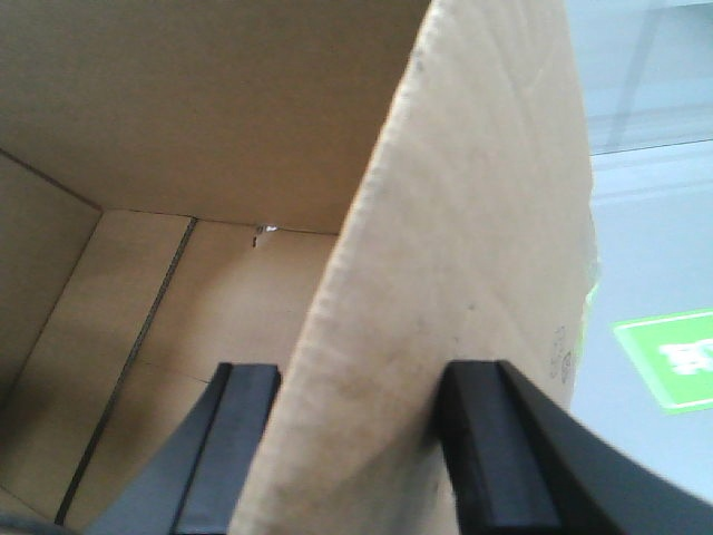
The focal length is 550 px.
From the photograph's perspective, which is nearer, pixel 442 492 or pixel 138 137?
pixel 442 492

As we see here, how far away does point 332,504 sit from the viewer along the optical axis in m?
0.077

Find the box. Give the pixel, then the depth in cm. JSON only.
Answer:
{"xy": [490, 223], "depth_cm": 12.0}

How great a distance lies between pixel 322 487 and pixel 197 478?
17 mm

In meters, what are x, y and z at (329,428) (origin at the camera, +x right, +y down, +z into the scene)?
(-0.003, 0.025, 0.074)

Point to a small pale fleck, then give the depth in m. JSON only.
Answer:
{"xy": [271, 229], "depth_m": 0.392}

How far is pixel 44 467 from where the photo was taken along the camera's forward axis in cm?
37.1

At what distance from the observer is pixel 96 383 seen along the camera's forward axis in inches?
15.24

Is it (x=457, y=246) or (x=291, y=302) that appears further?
(x=291, y=302)

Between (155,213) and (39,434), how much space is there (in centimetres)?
18.1

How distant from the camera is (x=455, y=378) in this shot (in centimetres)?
9.7

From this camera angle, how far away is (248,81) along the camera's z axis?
0.242 meters

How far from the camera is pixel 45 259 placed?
424 millimetres

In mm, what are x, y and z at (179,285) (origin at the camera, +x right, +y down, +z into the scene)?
(-128, 28, 402)

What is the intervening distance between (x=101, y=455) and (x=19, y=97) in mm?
232

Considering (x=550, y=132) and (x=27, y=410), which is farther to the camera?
(x=27, y=410)

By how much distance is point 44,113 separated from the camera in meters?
0.336

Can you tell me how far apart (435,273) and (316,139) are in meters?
0.190

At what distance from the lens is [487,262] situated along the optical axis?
0.121m
